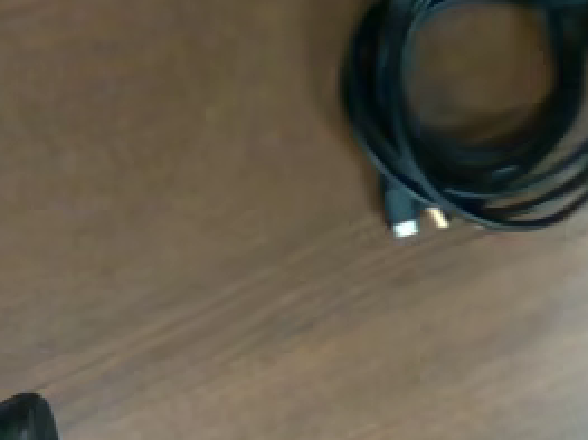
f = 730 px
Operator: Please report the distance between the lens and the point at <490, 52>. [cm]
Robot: about 34.9 cm
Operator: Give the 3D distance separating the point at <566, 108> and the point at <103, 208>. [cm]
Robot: about 22.7 cm
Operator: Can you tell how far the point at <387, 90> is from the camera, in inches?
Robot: about 13.1 in
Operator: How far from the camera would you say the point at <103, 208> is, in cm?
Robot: about 35.8 cm
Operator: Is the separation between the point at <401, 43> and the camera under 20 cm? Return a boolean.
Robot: false
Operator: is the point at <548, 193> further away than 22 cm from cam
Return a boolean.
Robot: true
